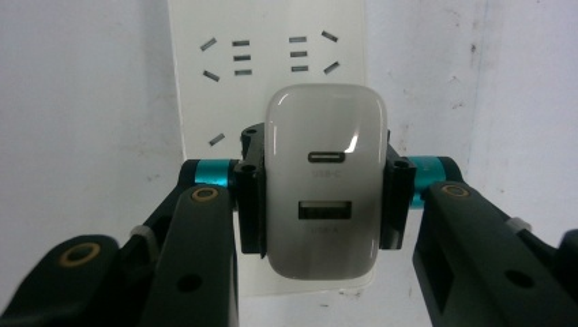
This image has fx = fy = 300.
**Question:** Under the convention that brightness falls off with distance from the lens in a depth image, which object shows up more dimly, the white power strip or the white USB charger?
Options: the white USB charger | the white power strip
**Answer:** the white power strip

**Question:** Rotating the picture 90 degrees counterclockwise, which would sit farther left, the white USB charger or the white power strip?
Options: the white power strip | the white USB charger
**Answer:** the white power strip

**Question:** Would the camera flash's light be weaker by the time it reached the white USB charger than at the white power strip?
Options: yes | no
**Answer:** no

